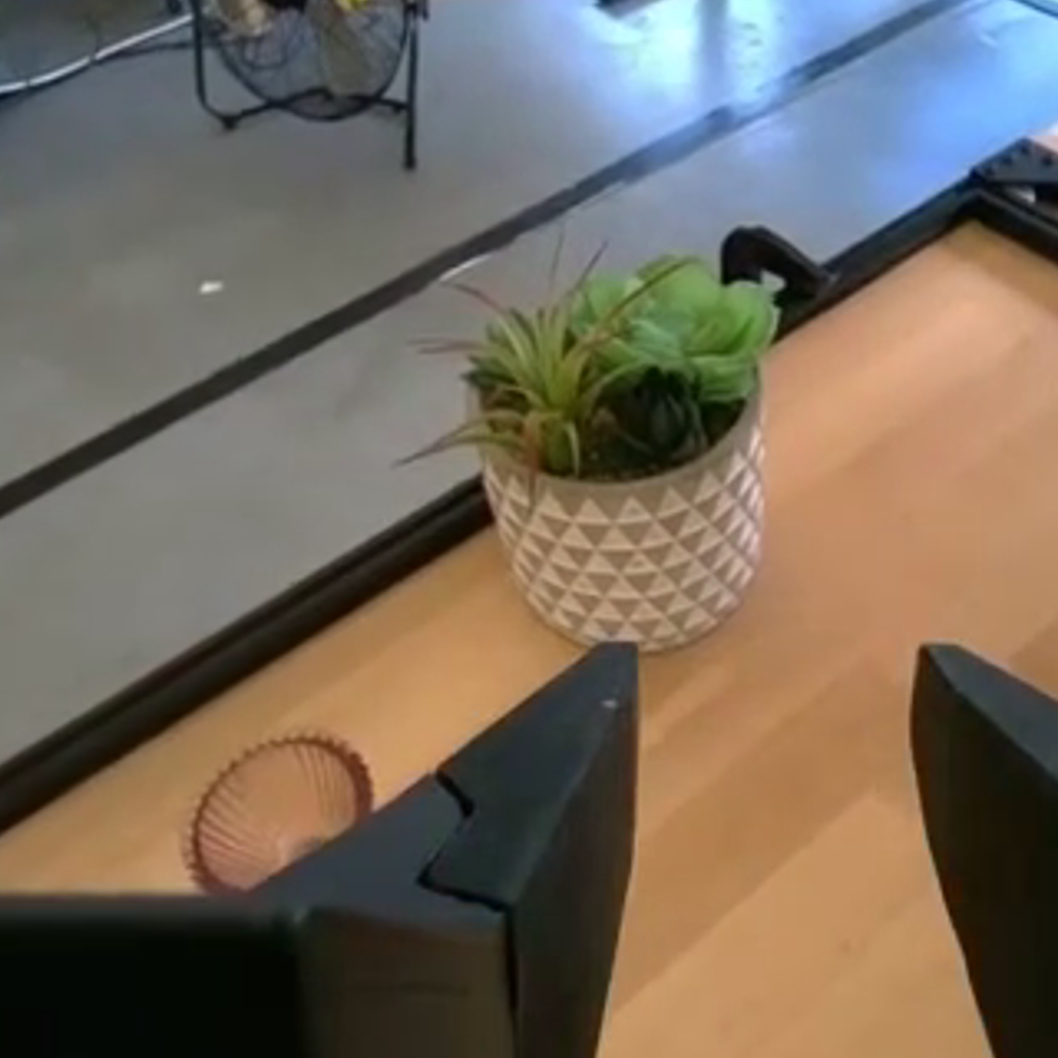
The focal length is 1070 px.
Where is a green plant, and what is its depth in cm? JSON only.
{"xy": [610, 375], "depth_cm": 42.9}
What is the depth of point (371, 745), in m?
0.499
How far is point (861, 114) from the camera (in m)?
2.509
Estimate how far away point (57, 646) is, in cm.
161.9
